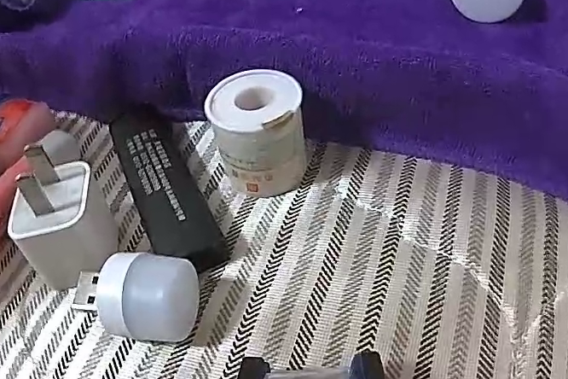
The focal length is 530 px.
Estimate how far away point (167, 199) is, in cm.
15.9
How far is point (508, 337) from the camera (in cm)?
13.1
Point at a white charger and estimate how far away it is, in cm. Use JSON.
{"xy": [62, 224], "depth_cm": 13.5}
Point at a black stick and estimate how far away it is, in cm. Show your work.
Location: (169, 194)
Opposite edges: (136, 208), (196, 180)
Apparent size = √((196 − 136)² + (208 − 180)²) = 66 px
Actual size ≈ 2.1 cm
Depth = focal length × actual size / apparent size = 530 × 2.1 / 66 = 16.9 cm
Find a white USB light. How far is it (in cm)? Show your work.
Location: (147, 296)
Opposite edges: (135, 342), (142, 253)
Apparent size = √((142 − 135)² + (342 − 253)²) = 89 px
Actual size ≈ 2.3 cm
Depth = focal length × actual size / apparent size = 530 × 2.3 / 89 = 13.7 cm
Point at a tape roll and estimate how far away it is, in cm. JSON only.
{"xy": [256, 134], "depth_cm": 14.9}
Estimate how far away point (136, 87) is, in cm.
18.8
